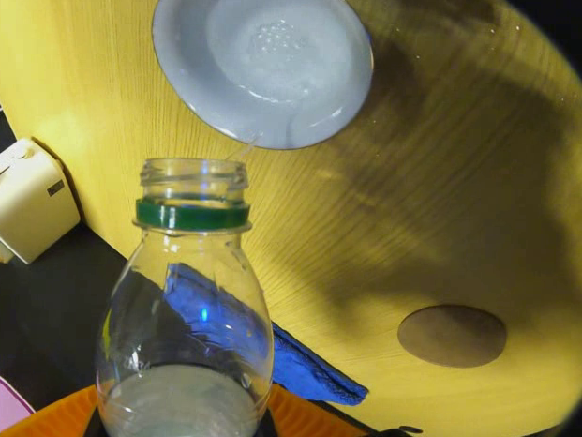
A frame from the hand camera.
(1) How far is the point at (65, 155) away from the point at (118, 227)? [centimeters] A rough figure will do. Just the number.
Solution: 16
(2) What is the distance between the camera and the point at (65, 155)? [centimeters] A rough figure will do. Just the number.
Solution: 35
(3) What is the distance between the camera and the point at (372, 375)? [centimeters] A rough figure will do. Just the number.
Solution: 33
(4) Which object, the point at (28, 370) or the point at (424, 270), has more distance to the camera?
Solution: point at (28, 370)
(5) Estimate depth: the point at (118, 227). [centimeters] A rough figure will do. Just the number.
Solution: 42
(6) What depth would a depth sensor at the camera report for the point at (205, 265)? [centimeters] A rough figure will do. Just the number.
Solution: 8
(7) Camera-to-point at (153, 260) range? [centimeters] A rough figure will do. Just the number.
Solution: 8
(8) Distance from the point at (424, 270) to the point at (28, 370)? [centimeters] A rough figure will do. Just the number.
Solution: 51
